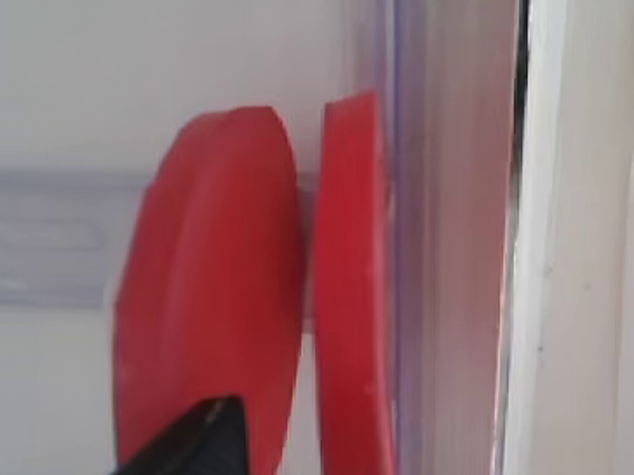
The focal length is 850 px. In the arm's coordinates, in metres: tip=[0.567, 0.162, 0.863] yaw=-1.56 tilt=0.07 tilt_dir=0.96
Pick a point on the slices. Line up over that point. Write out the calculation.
Slices: pixel (213, 308)
Where the gripper would land: (462, 243)
Offset right in the image ≈ -0.035 m
Offset up in the image ≈ 0.014 m, ignoring height (the point only appears below the landing spot because of the viewpoint)
Image right, in the arm's axes = (cos(yaw), sin(yaw)) = (cos(-1.56), sin(-1.56)) = (0.011, -1.000)
Image up, in the arm's axes = (-sin(yaw), cos(yaw)) = (1.000, 0.011)
Move = offset right · image right + offset up · image up = -0.035 · (0.011, -1.000) + 0.014 · (1.000, 0.011) = (0.014, 0.035) m
Target = tip + move = (0.567, 0.162) + (0.014, 0.035) = (0.581, 0.197) m
Distance to move = √(0.014² + 0.035²) = 0.038 m
Lined up to begin with (within 0.02 m)? 0.038 ≥ 0.02, so no
